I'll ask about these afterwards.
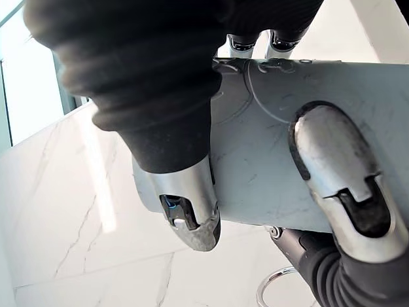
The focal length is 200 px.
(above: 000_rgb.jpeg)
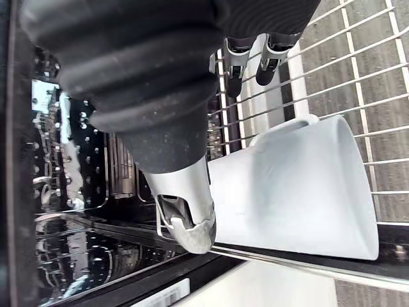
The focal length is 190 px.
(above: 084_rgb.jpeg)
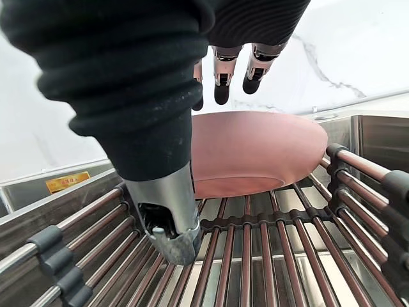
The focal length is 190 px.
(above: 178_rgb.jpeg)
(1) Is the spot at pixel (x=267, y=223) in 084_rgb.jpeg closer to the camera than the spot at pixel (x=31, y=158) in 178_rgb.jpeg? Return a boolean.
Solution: True
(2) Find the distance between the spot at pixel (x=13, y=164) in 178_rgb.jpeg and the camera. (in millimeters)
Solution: 582 millimeters.
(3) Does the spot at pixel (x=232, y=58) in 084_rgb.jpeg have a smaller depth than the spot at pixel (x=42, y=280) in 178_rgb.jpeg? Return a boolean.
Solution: False
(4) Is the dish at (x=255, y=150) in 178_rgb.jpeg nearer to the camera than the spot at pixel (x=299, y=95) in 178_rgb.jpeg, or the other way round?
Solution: The dish at (x=255, y=150) in 178_rgb.jpeg.
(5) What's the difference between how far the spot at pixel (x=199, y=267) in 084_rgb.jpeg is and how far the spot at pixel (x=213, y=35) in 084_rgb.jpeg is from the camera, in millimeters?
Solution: 199 millimeters.
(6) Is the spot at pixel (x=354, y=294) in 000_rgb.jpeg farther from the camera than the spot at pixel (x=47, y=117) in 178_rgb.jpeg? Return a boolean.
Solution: False
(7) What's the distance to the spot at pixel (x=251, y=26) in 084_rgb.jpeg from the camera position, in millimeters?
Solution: 75 millimeters.
